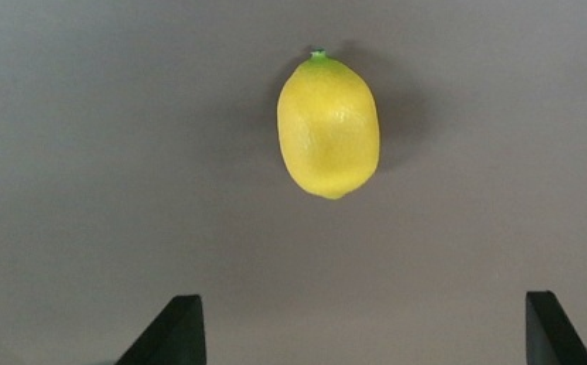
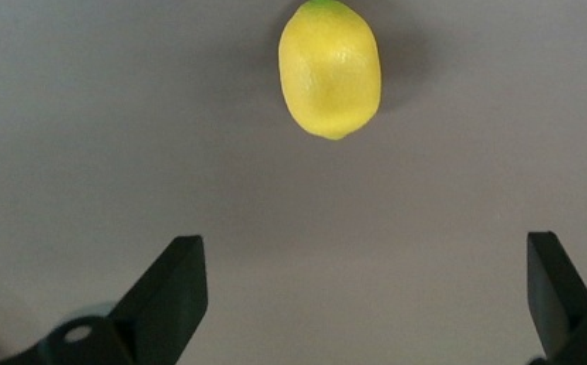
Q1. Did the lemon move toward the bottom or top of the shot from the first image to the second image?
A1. top

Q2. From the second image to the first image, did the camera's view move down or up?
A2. up

